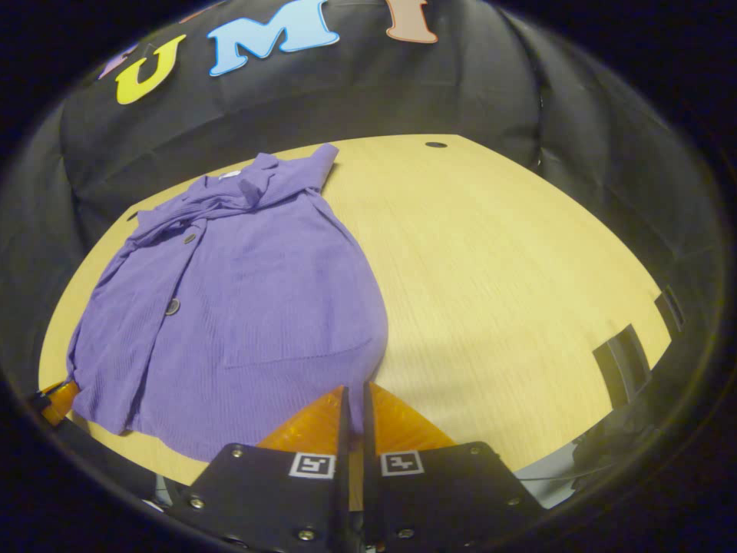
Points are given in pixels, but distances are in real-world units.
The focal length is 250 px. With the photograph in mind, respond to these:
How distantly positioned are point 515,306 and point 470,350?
61mm

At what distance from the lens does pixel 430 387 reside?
0.441ft

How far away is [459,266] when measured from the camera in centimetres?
20.5

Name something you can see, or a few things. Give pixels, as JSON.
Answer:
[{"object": "black bracket", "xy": [622, 361]}]

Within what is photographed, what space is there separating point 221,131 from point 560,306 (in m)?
0.78

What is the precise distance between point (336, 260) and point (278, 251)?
0.06 m

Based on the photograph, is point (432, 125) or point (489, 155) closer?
point (489, 155)

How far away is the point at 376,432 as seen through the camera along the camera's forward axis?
86mm

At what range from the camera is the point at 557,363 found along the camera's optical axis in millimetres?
131

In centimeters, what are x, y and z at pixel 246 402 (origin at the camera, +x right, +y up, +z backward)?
(-7.7, -9.1, -12.4)

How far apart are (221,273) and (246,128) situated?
1.788 feet

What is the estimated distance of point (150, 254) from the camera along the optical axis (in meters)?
0.25

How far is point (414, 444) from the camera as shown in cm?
7.6

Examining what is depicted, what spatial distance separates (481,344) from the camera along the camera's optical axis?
15.2 cm

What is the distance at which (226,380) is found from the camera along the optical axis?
13.3 cm

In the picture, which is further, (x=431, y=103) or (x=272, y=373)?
(x=431, y=103)

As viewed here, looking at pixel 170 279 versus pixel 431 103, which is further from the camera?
pixel 431 103

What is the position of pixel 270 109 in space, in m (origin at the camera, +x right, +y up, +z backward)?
(-0.238, 0.485, -0.451)
